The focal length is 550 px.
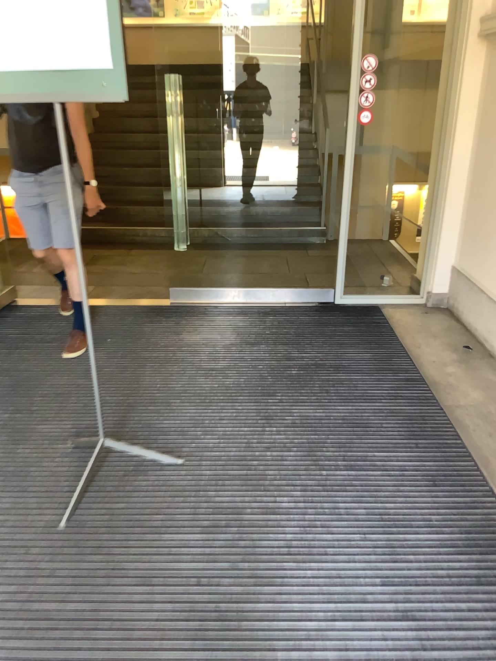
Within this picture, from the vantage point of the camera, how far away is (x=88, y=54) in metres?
1.63

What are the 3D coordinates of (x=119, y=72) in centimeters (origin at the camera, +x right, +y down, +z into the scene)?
(-38, -74, 163)

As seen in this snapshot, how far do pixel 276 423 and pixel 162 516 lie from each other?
0.77 metres

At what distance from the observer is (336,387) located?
9.57 ft

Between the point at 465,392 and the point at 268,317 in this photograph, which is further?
the point at 268,317

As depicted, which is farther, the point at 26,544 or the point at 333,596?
the point at 26,544

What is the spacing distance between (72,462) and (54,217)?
61.5 inches

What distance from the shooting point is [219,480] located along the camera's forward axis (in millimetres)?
2215

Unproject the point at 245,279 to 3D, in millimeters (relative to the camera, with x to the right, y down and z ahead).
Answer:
(-12, -360, 4477)

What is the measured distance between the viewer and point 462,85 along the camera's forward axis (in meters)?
3.49

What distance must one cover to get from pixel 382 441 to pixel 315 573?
0.83 metres

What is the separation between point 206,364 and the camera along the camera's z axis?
3.18 m

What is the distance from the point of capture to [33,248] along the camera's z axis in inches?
133

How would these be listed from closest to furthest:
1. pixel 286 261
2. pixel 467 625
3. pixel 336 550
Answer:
pixel 467 625
pixel 336 550
pixel 286 261

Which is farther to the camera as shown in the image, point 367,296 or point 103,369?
point 367,296

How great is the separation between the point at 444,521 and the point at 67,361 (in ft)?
7.19

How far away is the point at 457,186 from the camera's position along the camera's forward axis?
3.72m

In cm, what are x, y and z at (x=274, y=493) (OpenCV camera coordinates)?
(10, 66, 214)

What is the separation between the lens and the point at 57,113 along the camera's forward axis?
9.86 feet

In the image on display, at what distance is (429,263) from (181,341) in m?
1.85

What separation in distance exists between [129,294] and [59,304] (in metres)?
0.59

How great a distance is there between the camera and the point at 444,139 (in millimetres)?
3670

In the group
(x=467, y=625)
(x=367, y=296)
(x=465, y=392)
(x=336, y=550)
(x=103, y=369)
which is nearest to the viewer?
(x=467, y=625)
